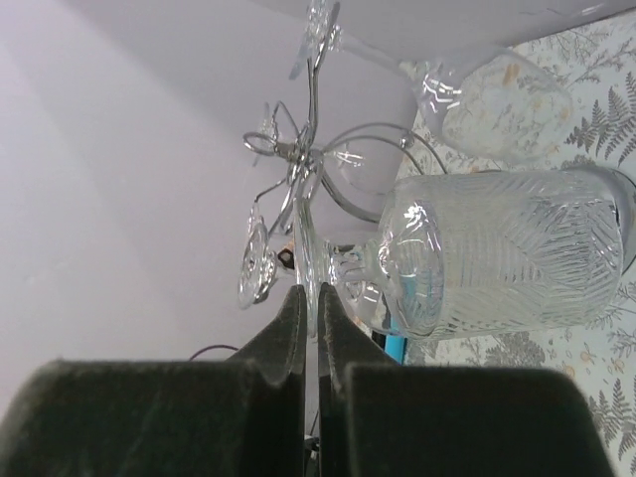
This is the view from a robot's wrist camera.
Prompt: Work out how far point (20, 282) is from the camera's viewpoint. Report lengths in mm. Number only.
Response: 812

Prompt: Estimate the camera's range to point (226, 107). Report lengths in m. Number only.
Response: 0.800

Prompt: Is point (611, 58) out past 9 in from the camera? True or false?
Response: True

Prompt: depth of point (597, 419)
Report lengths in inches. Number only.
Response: 14.4

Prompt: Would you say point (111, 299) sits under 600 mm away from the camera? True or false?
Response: False

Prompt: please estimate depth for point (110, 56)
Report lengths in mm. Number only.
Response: 731

